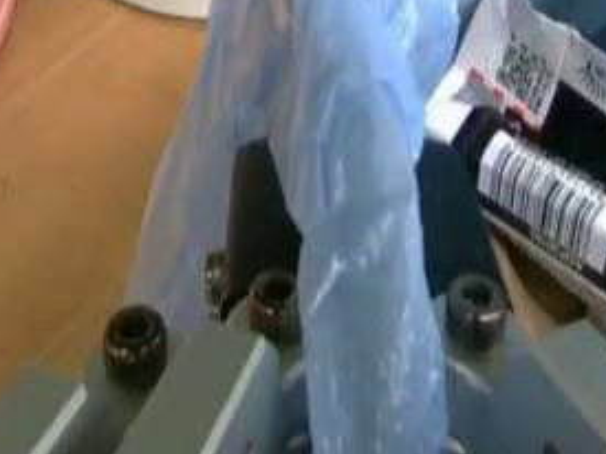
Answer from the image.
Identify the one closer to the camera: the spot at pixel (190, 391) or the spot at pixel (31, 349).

the spot at pixel (190, 391)

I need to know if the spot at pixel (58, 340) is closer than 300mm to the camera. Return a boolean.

false

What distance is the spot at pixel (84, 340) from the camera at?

469mm

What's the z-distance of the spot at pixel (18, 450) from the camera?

77mm

